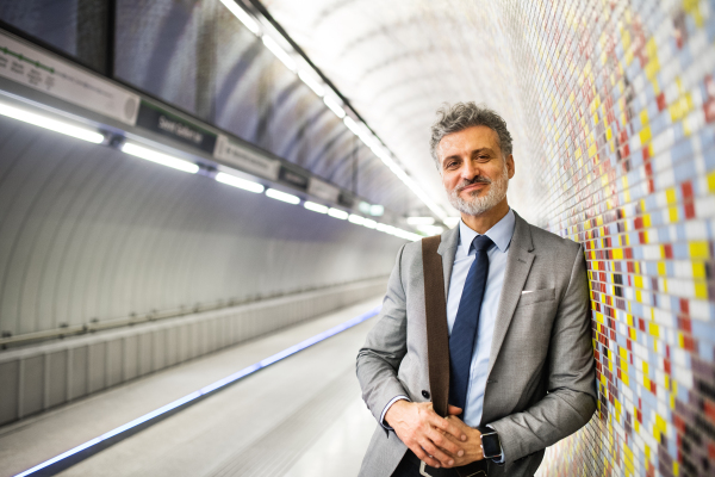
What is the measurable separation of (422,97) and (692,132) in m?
7.89

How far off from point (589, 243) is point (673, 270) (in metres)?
0.71

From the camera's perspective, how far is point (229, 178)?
23.3 ft

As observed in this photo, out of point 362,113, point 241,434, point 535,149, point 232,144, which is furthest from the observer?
point 362,113

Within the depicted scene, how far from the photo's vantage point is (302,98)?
10.0 metres

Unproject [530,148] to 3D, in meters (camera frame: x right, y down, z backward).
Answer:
(1.28, -0.67, -3.10)

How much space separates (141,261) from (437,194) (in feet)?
50.7

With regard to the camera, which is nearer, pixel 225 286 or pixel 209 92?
pixel 209 92

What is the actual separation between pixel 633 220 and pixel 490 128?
2.94 ft

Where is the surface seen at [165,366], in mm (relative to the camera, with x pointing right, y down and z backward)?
(-3688, 2455, -8031)

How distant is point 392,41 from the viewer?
6.31 metres

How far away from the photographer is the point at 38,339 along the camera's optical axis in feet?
19.0

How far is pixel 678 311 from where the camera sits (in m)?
0.94

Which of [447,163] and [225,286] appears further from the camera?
[225,286]

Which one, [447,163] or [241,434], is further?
[241,434]

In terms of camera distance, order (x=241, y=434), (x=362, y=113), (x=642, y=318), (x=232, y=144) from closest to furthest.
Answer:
(x=642, y=318), (x=241, y=434), (x=232, y=144), (x=362, y=113)

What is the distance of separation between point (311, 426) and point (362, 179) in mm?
12311

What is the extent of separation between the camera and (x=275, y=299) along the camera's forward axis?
42.1 ft

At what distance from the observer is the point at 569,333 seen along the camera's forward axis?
160 cm

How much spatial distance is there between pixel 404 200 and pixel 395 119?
14.5m

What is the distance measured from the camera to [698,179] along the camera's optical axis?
2.69 feet

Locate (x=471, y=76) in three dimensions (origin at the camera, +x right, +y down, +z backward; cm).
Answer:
(156, -221, -575)

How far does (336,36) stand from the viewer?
20.9ft
